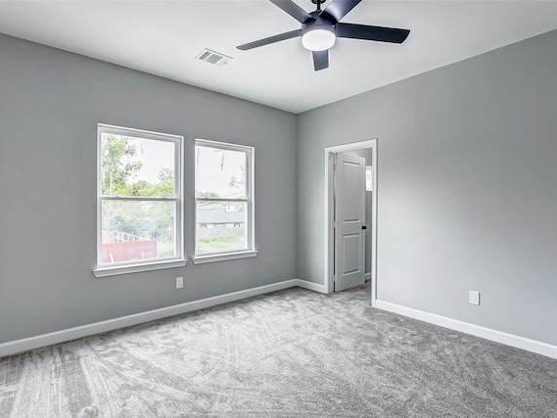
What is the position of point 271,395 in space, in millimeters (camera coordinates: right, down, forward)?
(-45, 1275, 2210)

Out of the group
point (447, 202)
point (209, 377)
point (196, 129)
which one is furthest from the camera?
point (196, 129)

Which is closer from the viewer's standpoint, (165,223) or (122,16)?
(122,16)

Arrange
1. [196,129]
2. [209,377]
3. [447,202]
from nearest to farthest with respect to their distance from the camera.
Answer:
1. [209,377]
2. [447,202]
3. [196,129]

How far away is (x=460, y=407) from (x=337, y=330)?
4.61ft

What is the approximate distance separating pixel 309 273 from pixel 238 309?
142cm

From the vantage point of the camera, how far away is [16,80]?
9.56 feet

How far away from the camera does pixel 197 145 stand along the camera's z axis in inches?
162

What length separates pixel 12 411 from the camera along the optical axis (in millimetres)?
2079

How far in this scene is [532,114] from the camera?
2.79m

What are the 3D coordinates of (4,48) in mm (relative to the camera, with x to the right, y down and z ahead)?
(-2356, -1382, 2863)

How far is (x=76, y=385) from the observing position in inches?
93.3

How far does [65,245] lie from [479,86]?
4.30 meters

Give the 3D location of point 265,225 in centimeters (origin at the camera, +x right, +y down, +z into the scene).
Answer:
(-18, 25, 478)

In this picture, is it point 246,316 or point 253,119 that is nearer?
point 246,316

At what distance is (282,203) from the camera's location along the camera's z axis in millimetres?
4997

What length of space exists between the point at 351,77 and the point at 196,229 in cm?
261

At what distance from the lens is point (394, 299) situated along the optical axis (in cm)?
385

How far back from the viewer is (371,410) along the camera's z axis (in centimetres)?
203

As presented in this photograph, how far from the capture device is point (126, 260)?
3559 mm

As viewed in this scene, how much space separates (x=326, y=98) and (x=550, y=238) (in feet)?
9.80

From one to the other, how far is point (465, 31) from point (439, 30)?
234mm

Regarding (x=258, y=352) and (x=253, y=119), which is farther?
(x=253, y=119)
